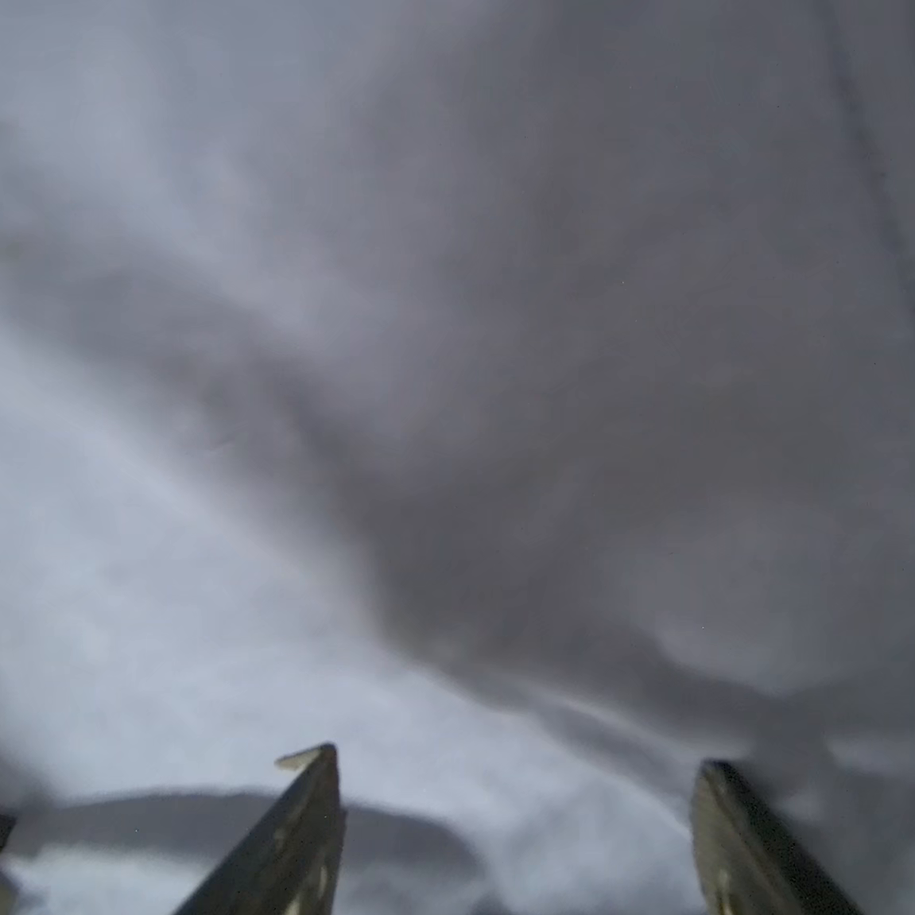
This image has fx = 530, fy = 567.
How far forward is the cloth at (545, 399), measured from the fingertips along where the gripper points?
~1.3 cm
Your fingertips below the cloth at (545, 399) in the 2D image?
yes
